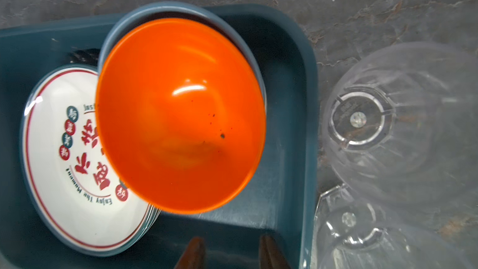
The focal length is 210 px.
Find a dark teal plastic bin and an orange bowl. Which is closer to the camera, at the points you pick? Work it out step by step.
Dark teal plastic bin: pixel (18, 54), depth ≈ 23.0 cm
Orange bowl: pixel (181, 106), depth ≈ 15.5 cm
Compare the depths: 15.5 < 23.0
Closer to the camera: orange bowl
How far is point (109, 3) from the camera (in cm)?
25.5
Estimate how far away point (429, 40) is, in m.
0.177
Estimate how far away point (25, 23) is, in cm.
29.5
